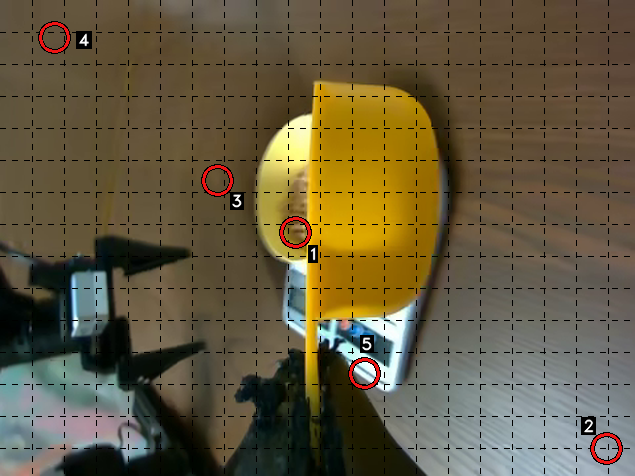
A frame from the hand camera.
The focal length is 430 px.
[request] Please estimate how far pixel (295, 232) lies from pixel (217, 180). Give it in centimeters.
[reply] 27.3
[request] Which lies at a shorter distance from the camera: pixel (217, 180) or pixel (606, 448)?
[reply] pixel (606, 448)
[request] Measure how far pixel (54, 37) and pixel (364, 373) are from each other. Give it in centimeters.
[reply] 94.3
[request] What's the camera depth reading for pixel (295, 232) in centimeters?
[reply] 38.1
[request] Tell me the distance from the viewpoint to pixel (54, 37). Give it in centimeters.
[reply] 87.1
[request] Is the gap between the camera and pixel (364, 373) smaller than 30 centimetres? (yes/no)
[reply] No
